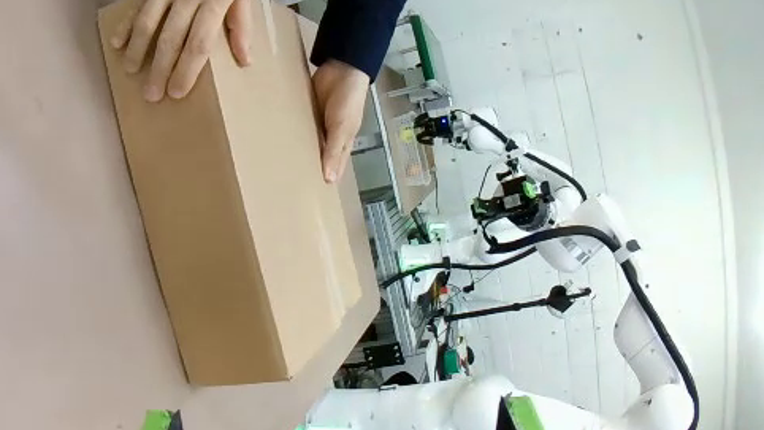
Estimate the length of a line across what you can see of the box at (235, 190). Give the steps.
True size ≈ 27.2 cm
Edges: (211, 54), (270, 379)
Size in the image = √((270 - 211)² + (379 - 54)²) = 330 px
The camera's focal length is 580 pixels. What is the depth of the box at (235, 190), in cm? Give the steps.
Distance = focal length · true size / size in the image = 580 · 27.2 / 330 = 47.8 cm
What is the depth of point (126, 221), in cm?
46.4
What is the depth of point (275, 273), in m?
0.48
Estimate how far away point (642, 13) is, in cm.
266.4
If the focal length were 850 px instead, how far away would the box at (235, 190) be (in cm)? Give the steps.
Distance = focal length · true size / size in the image = 850 · 27.2 / 330 = 70.1 cm
